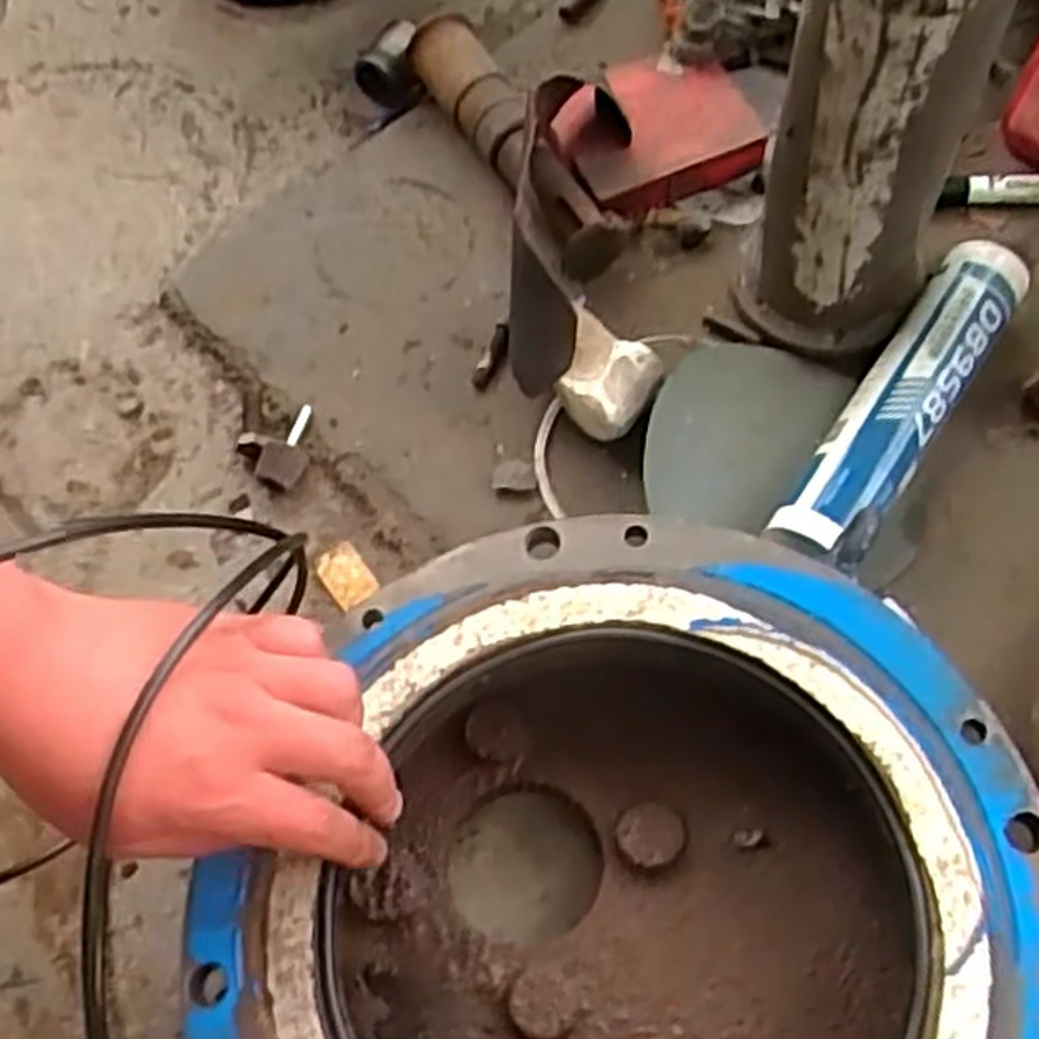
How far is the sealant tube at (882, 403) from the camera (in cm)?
61.0
